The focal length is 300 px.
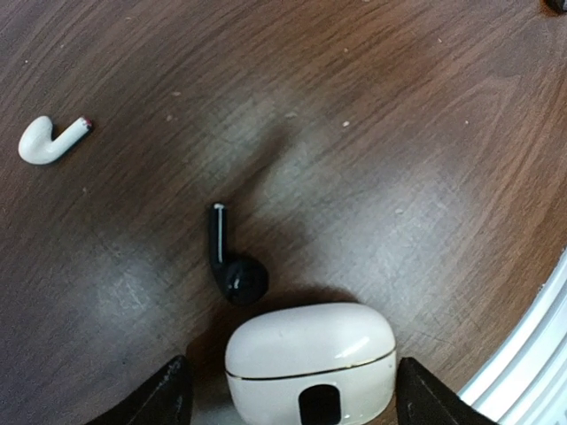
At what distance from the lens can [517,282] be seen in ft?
0.34

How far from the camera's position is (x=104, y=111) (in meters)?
0.09

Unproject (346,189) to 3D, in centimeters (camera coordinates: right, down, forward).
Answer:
(1.9, -1.1, 9.9)

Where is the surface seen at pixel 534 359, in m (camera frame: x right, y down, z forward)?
(0.126, 0.071, 0.107)

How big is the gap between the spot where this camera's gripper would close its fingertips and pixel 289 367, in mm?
20

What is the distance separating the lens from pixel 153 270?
9.4cm

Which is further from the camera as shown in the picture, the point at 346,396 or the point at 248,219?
the point at 248,219

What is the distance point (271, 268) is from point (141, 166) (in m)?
0.06

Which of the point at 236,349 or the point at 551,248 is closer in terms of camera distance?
the point at 236,349

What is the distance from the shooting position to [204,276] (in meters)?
0.10

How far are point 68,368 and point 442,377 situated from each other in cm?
15.8

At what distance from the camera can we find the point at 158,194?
3.69 inches

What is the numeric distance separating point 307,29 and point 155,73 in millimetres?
59

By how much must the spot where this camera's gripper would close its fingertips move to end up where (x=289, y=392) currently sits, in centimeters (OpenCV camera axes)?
(-0.2, -0.4, -1.8)

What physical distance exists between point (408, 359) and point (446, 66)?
0.375 feet

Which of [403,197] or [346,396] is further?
[403,197]

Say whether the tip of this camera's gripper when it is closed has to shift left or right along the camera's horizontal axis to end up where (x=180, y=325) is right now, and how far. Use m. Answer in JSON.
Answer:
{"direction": "left", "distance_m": 0.040}

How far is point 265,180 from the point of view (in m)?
0.10

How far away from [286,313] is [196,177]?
52mm

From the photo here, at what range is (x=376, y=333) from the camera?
0.270ft

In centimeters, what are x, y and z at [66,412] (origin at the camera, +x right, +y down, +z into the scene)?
(-10.4, 8.8, 9.1)

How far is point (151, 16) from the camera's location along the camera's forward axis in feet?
0.30

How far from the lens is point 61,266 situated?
0.298 feet

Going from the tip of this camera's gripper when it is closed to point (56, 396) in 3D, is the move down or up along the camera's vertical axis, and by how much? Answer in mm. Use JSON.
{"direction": "down", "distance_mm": 27}

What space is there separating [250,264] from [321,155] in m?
0.04
